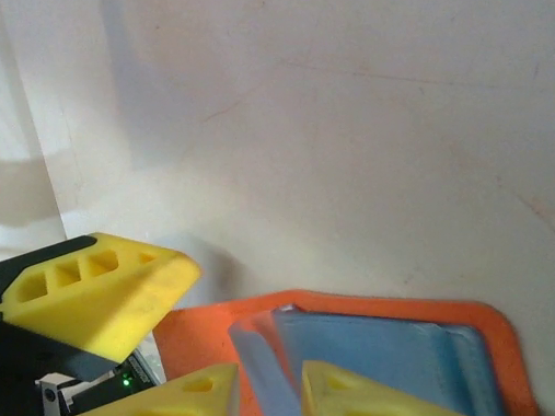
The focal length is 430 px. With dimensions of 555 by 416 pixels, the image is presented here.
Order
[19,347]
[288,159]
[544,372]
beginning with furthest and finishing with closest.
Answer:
[19,347] → [288,159] → [544,372]

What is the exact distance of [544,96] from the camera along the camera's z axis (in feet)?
0.221

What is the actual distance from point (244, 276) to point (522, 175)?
0.115 meters

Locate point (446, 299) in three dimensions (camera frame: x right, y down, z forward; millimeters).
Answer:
(36, 20, 92)

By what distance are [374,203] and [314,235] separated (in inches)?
1.08

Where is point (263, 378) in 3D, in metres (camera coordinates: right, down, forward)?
(-0.005, 0.065, 0.160)

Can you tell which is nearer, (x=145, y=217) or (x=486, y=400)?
(x=486, y=400)

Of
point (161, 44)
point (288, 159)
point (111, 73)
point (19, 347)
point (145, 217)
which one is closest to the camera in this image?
point (288, 159)

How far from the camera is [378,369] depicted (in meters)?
0.109

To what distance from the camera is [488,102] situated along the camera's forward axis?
7.4 centimetres

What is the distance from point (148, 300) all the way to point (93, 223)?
0.275m

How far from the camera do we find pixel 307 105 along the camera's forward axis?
11.2 cm

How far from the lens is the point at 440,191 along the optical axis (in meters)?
0.087

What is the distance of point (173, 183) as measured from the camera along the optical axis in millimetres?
203

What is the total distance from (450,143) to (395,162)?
0.54 inches

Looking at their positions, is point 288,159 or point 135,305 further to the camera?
point 135,305

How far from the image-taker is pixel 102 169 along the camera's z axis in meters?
0.308

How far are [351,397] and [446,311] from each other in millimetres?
32

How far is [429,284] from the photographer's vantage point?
0.095m

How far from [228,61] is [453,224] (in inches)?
3.38

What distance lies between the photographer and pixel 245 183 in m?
0.148

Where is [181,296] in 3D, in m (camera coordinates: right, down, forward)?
(-0.037, 0.034, 0.161)

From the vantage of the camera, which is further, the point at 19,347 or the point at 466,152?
the point at 19,347
